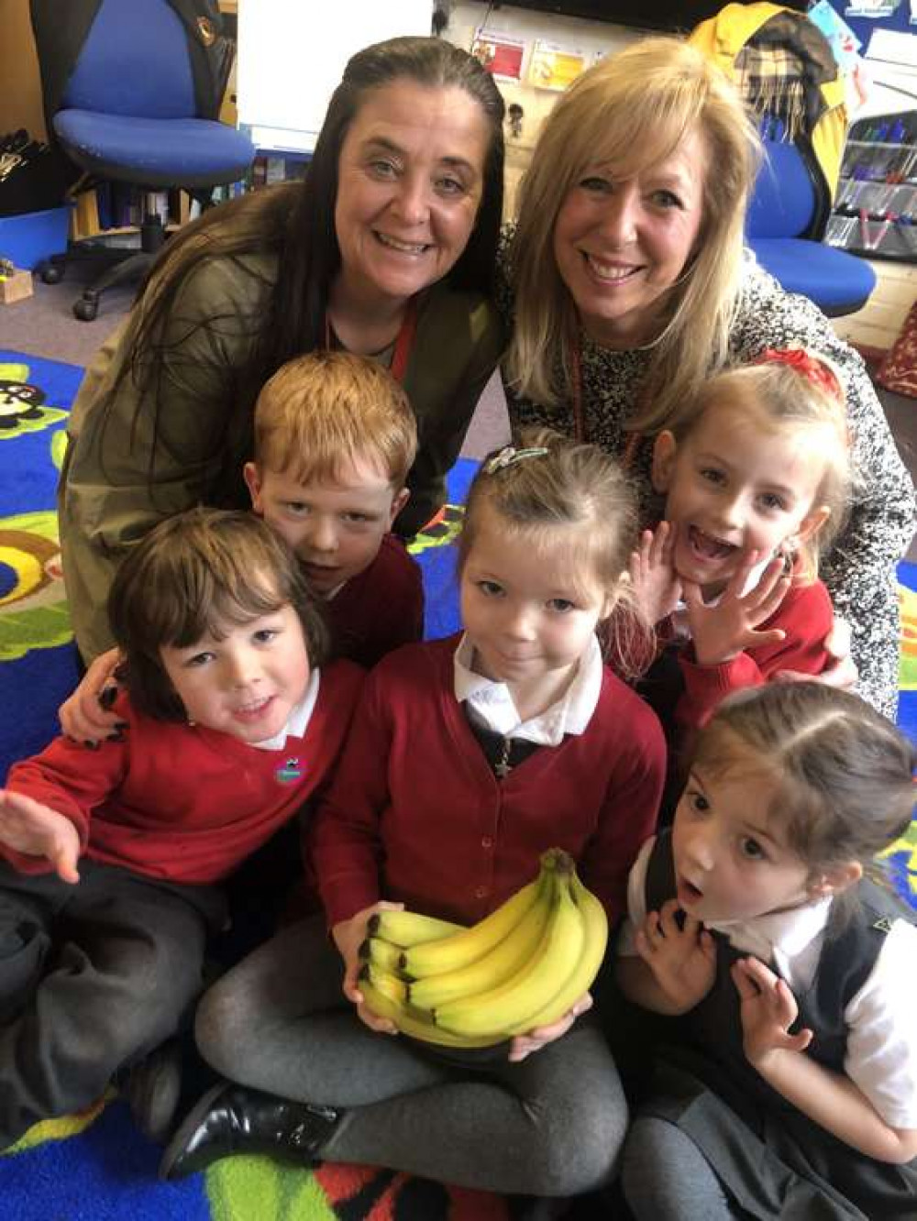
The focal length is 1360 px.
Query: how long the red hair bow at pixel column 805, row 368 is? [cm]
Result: 7.8 cm
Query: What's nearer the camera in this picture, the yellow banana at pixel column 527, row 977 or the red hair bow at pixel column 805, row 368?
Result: the yellow banana
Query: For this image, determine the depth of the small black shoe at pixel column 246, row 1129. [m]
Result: 1.072 m
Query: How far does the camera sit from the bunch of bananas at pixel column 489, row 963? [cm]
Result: 103.4 cm
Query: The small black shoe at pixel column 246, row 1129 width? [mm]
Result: 53 mm
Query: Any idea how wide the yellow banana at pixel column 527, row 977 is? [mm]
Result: 32 mm
